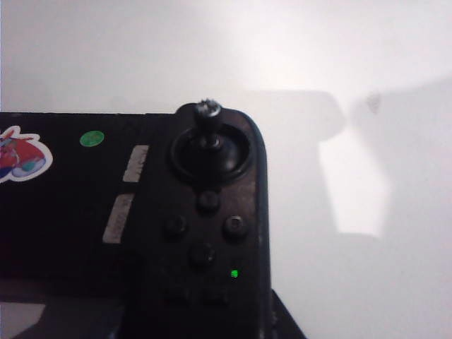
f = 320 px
sideways and up-down TCP shift to the green light at (233, 273) - Right 1 centimetre / up 1 centimetre
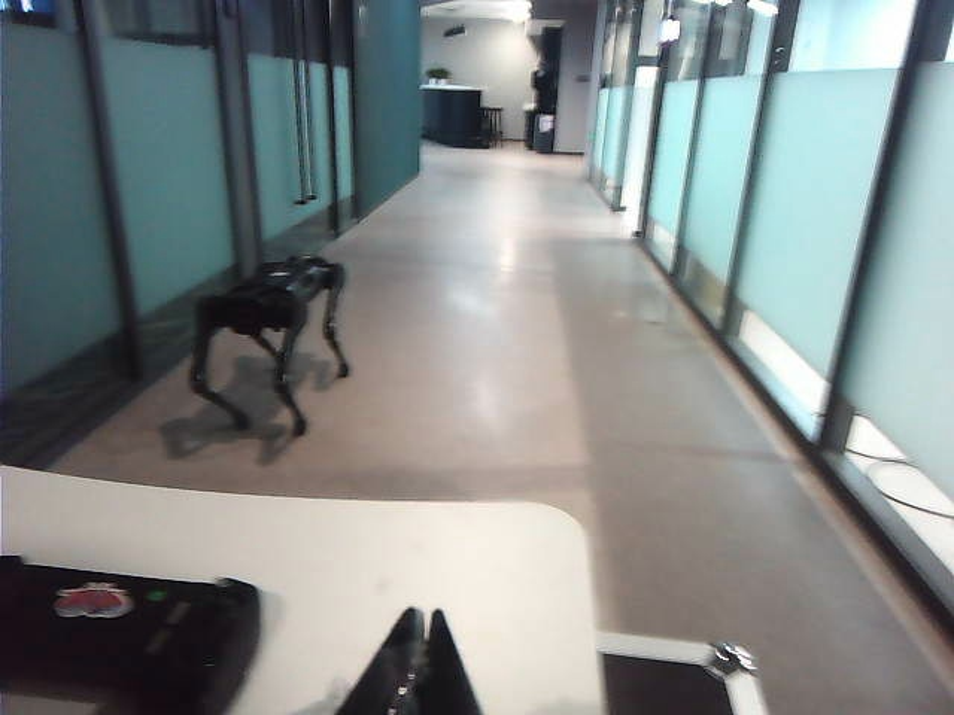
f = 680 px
sideways and up-down TCP shift to the remote control at (119, 632) - Left 23 centimetres / down 29 centimetres
